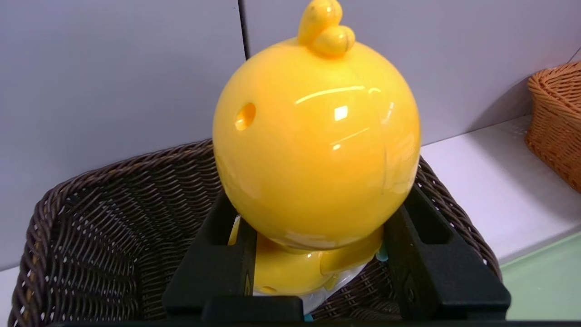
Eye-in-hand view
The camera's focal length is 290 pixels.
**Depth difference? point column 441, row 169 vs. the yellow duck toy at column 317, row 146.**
30.6 cm

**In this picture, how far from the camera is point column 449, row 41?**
28.2 cm

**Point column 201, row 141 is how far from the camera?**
25.1 cm

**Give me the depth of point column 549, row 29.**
32.0 cm

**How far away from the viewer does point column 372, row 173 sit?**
7.3 cm

